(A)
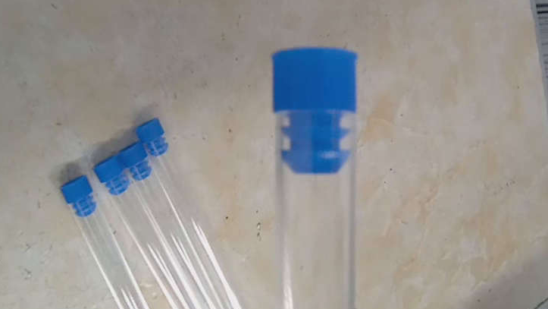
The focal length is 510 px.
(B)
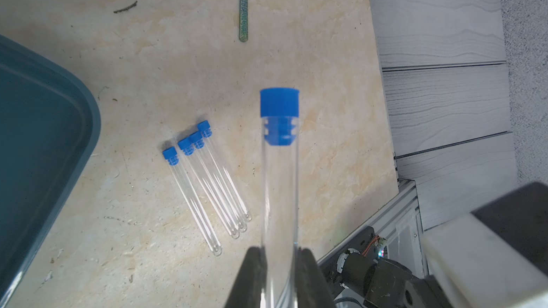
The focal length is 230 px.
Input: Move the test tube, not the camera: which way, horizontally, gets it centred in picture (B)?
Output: right
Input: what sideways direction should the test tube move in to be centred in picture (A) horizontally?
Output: right
